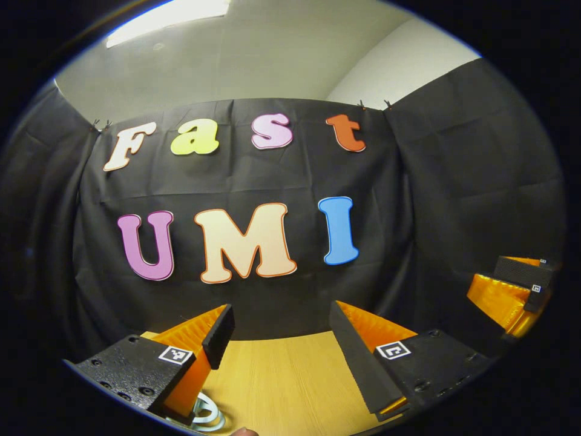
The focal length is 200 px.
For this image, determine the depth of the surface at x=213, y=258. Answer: Close to 63.2 centimeters.
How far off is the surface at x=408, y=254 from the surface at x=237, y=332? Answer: My estimate is 82.3 centimeters.
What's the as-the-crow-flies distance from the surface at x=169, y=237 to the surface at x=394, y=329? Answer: I get 73.0 centimeters.
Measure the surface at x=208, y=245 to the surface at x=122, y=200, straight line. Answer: Around 47.9 centimeters, point to point.
